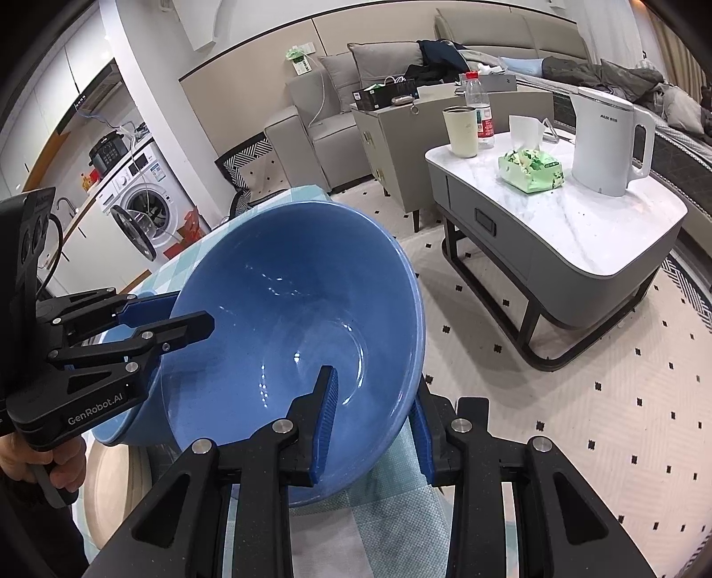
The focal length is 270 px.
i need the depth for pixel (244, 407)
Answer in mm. Around 164 mm
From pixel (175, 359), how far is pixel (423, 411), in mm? Around 164 mm
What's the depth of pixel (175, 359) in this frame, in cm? Around 15.0 cm
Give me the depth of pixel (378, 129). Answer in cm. Around 71.8 cm
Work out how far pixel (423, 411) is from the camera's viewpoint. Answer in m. Around 0.087 m
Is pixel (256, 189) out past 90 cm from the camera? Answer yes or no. Yes
